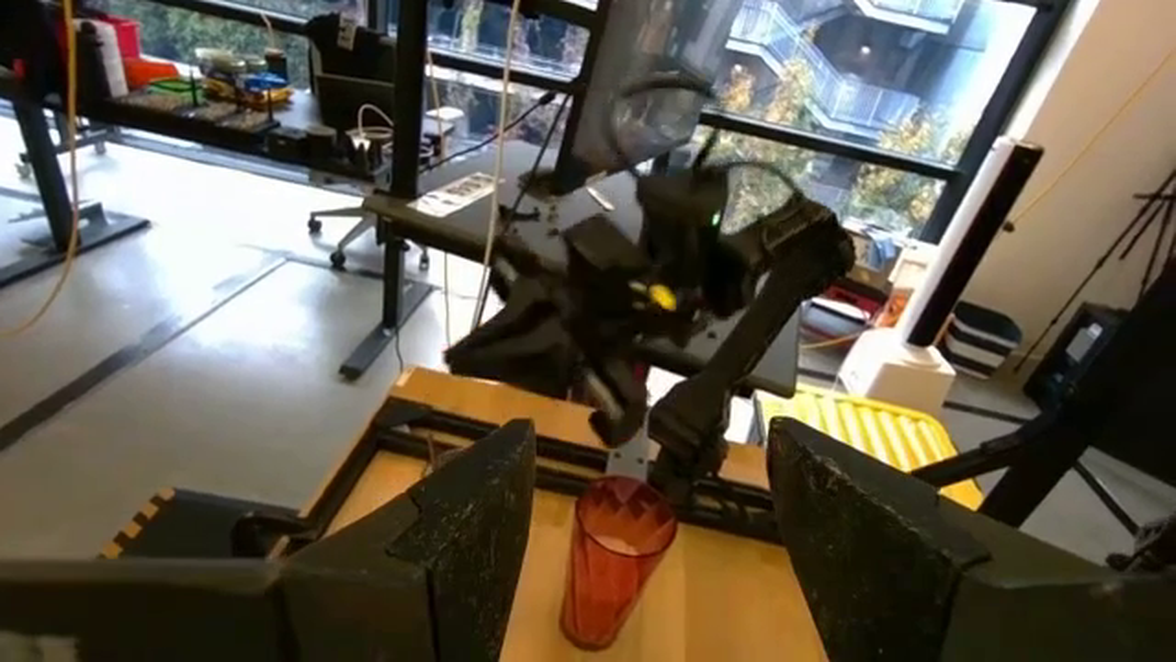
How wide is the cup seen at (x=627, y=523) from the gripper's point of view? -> 0.071 metres
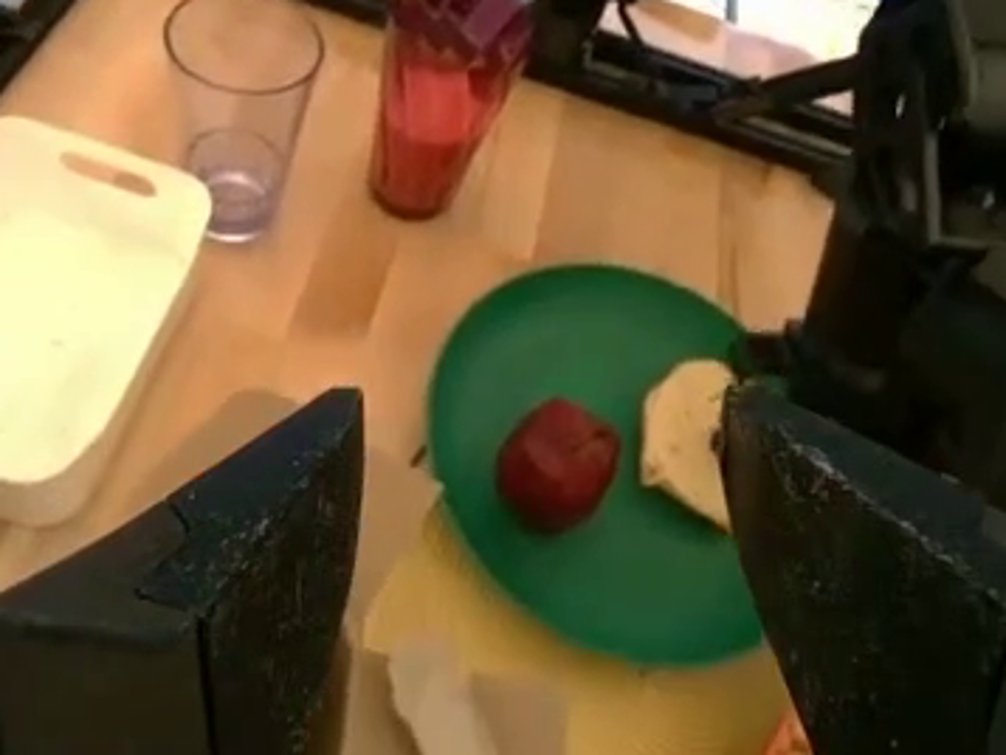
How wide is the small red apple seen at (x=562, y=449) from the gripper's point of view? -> 0.055 metres
